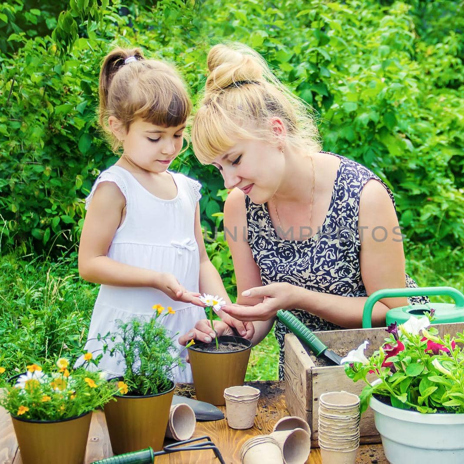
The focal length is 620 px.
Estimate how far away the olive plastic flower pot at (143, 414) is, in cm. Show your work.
Edges: (173, 383), (113, 454)
True size ~ 17.0 cm
Size in the image = sqrt((173 - 113)**2 + (454 - 383)**2) = 93 px
Depth = focal length * true size / size in the image = 620 * 17.0 / 93 = 113.3 cm
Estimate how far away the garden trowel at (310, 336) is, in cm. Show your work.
Edges: (277, 311), (338, 365)
True size ~ 17.6 cm
Size in the image = sqrt((338 - 277)**2 + (365 - 311)**2) = 81 px
Depth = focal length * true size / size in the image = 620 * 17.6 / 81 = 134.7 cm
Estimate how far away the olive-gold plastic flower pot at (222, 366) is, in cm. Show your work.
Edges: (222, 335), (221, 405)
True size ~ 15.8 cm
Size in the image = sqrt((222 - 221)**2 + (405 - 335)**2) = 70 px
Depth = focal length * true size / size in the image = 620 * 15.8 / 70 = 139.9 cm
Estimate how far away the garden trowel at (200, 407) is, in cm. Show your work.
Edges: (171, 403), (224, 418)
True size ~ 11.9 cm
Size in the image = sqrt((224 - 171)**2 + (418 - 403)**2) = 55 px
Depth = focal length * true size / size in the image = 620 * 11.9 / 55 = 134.1 cm
